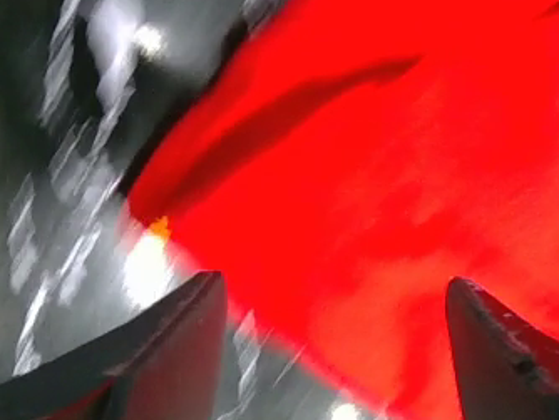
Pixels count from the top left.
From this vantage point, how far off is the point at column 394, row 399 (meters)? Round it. Looking through the camera, the point at column 394, row 399 is about 0.25 meters away.
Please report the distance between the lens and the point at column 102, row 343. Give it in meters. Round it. The point at column 102, row 343 sits 0.10 meters from the camera.
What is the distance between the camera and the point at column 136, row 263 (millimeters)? The distance between the lens and the point at column 136, row 263 is 201 millimeters.
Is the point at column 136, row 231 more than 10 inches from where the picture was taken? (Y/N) N.
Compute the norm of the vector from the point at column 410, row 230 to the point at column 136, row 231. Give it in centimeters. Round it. The distance of the point at column 410, row 230 from the point at column 136, row 231 is about 9 centimeters.
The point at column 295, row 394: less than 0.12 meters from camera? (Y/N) N.
